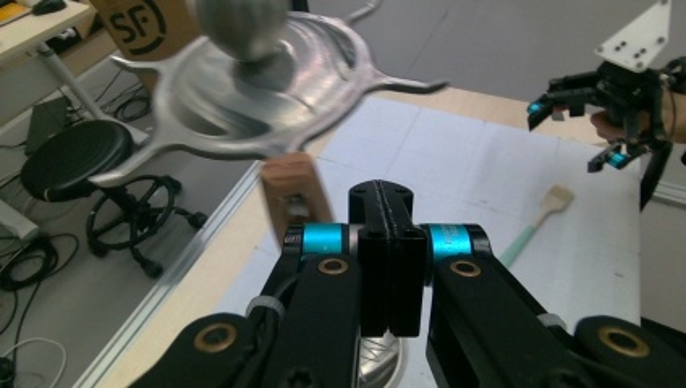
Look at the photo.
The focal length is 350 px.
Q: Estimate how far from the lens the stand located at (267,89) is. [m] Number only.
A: 0.134
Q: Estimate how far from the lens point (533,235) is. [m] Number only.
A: 0.504
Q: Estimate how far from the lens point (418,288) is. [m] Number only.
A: 0.086
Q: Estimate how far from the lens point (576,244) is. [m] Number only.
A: 0.488
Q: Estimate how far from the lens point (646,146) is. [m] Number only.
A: 0.379
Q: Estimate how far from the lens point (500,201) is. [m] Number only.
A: 0.544
